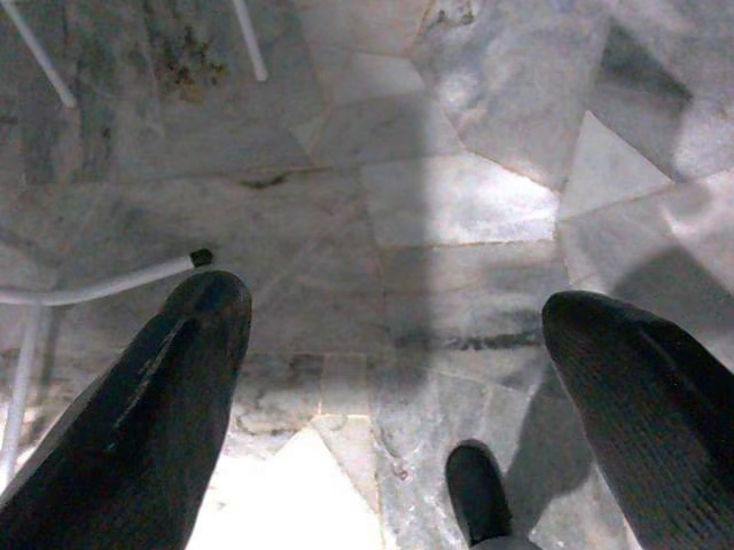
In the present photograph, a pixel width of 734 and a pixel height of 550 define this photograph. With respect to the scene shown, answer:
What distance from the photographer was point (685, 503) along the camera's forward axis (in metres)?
0.06

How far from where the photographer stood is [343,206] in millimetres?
744

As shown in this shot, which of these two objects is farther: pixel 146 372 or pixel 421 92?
pixel 421 92

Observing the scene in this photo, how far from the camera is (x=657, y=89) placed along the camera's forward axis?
711mm

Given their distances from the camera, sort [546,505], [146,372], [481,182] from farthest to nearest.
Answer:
[481,182]
[546,505]
[146,372]

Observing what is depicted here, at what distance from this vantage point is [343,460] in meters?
0.64

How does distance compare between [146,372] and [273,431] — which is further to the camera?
[273,431]

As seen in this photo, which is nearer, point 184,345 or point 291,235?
point 184,345

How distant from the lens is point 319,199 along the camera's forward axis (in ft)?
2.48

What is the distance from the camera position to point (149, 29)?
2.954ft

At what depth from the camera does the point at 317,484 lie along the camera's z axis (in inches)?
25.19

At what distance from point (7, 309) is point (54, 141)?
328mm

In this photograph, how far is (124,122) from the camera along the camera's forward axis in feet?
2.84

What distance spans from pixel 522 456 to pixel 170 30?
3.182 ft

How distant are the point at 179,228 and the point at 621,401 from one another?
821mm

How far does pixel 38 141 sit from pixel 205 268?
0.47 m

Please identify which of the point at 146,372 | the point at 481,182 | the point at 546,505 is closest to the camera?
the point at 146,372

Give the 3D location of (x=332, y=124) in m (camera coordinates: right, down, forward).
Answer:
(-0.067, -0.259, 0.793)

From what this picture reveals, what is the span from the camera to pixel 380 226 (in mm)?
723

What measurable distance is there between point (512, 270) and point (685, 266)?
0.24 m

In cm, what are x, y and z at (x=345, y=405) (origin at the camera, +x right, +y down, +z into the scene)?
(-3.6, 18.5, 65.9)

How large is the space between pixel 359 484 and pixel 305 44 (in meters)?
0.75

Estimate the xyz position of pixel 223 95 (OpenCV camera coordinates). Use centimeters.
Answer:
(-27.1, -33.0, 84.4)
